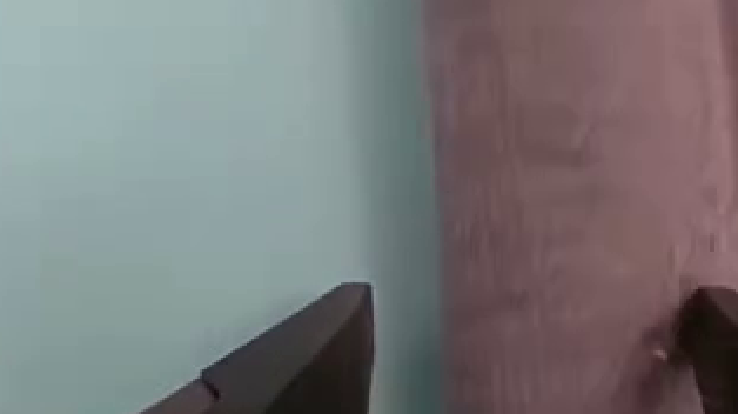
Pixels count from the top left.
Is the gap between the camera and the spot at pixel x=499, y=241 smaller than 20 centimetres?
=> Yes
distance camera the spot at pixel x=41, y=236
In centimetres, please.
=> 13.6 centimetres
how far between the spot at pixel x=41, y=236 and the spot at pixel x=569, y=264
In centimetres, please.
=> 8.9 centimetres
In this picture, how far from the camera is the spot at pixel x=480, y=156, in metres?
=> 0.114 metres
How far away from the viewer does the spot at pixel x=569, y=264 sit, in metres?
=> 0.111 metres
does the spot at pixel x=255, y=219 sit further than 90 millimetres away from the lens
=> Yes
